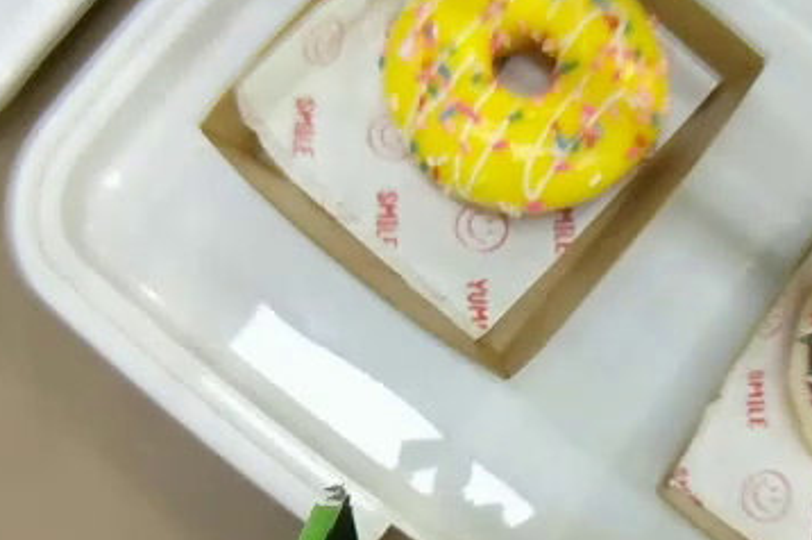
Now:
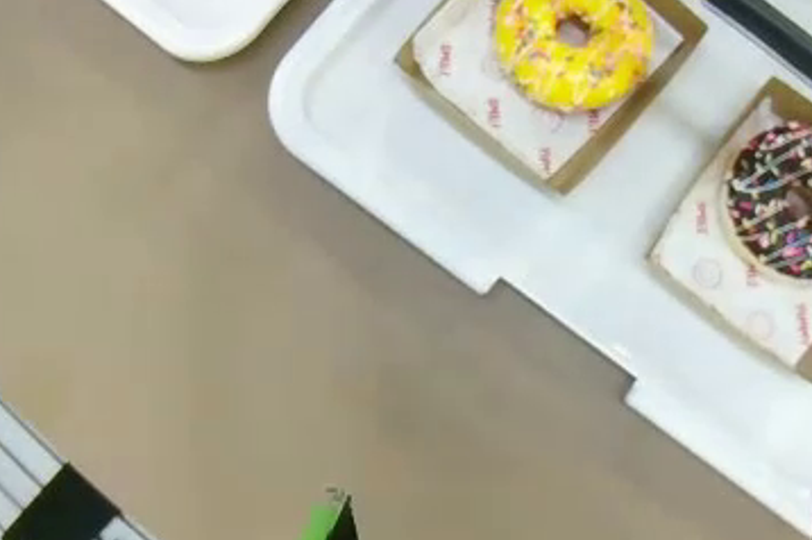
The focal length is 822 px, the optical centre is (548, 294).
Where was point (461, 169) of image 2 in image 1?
[327, 321]
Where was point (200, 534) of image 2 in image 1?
out of view
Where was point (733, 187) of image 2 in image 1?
out of view
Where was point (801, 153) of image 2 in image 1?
out of view
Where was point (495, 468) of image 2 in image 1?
out of view
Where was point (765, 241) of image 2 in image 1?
out of view
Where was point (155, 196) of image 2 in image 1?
out of view
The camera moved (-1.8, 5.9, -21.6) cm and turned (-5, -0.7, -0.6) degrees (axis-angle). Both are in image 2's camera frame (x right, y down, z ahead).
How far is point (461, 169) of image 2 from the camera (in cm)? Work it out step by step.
Match in image 1: (327, 321)
Lens distortion: small
Corrected for the turn = (327, 321) rotated by (5, 0.7, 0.6) degrees = (338, 247)
Parallax in x = 338 − 461 = -123 px
Pixels from centre = 338 − 548 = -210 px
Depth = (focal length × move right − pixels from centre × move ahead) / parallax = (822 × (-1.8) − (-210) × (-21.6)) / (-123) = (-1479.6 − 4536) / (-123) = -6015.6 / (-123) = 48.9 cm
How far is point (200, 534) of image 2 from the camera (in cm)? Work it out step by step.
Match in image 1: out of view, so can't triangulate
Estimated depth ≈ 45.2 cm
